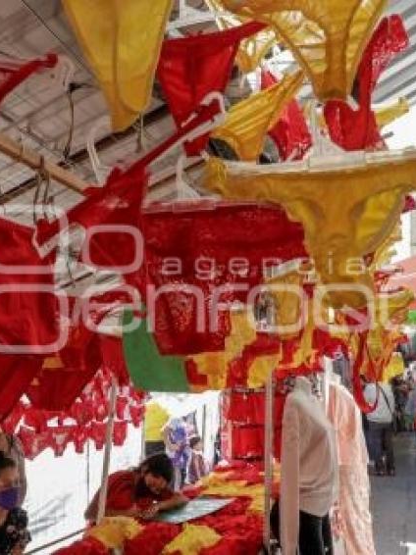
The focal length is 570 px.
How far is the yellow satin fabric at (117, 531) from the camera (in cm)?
366.8
